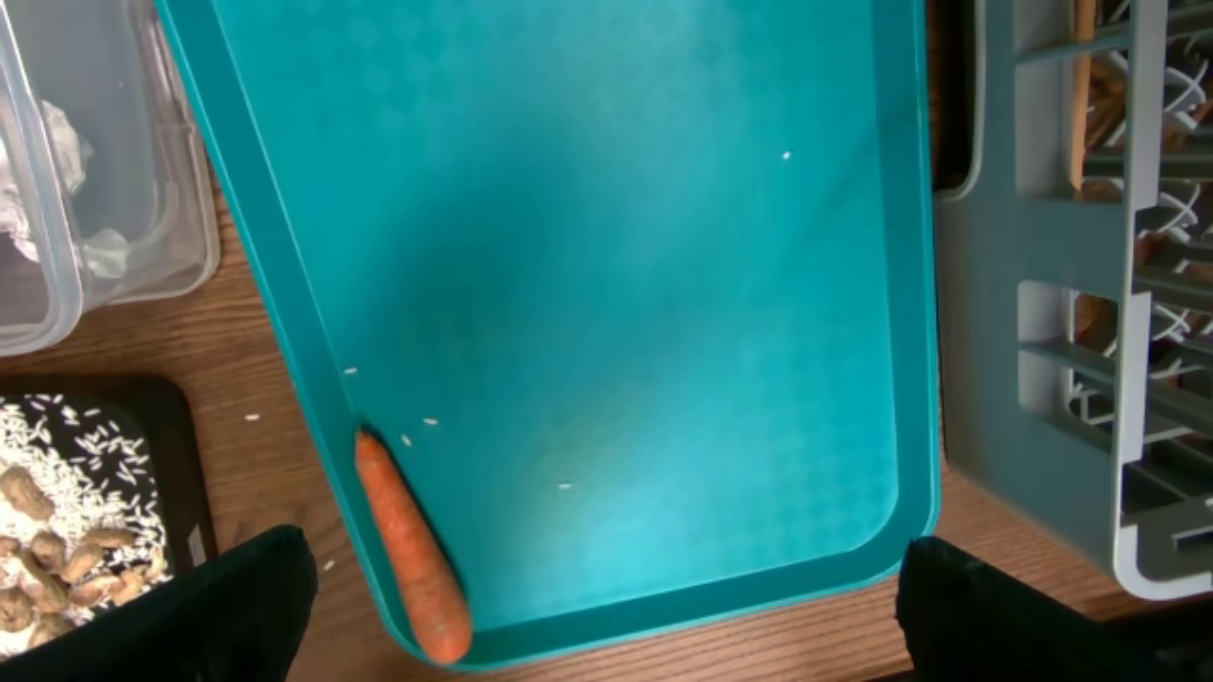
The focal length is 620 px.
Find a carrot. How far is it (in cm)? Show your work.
Pixel: (436, 605)
Opposite edges: (389, 554), (433, 538)
Span in the image = √((433 - 389)² + (554 - 538)²) = 47 px
Real span ≈ 2.2 cm
Depth = focal length × real span / span in the image = 620 × 2.2 / 47 = 29.0 cm
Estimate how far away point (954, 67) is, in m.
0.275
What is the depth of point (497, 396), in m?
0.304
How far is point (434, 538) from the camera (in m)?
0.323
